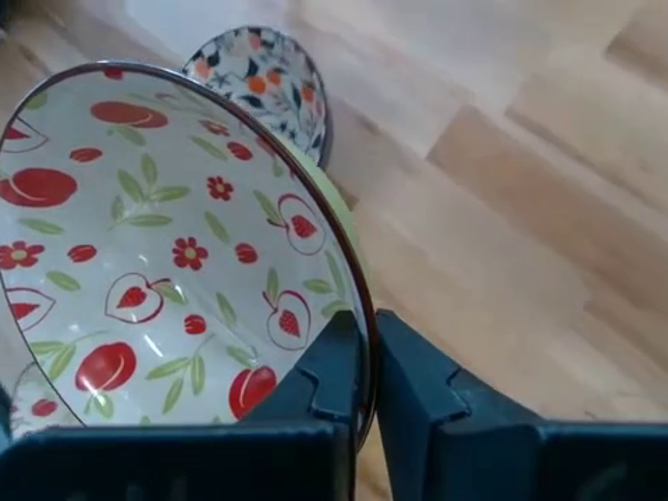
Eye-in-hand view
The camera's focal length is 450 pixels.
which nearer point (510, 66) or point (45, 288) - point (45, 288)
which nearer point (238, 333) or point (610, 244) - point (238, 333)
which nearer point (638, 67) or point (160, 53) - point (638, 67)
